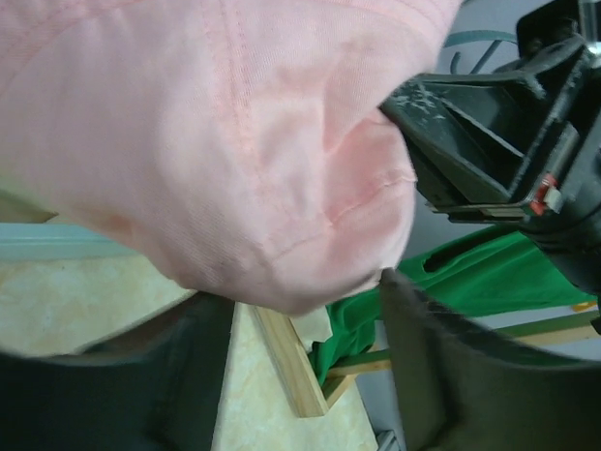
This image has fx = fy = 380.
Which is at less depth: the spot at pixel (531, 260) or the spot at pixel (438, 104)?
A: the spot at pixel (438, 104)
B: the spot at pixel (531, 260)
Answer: A
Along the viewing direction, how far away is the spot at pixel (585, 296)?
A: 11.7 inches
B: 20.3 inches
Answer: B
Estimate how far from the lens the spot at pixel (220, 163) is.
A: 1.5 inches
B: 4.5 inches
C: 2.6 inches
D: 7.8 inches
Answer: B
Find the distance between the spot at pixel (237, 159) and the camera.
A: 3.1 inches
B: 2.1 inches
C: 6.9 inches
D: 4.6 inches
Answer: D
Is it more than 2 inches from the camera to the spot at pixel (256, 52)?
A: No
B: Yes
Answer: B
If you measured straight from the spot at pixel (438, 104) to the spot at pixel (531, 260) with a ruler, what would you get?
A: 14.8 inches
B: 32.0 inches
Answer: A
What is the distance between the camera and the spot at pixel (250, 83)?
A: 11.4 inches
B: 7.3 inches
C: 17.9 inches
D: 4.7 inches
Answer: D
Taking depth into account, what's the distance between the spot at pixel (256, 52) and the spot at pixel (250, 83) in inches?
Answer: 0.4 inches
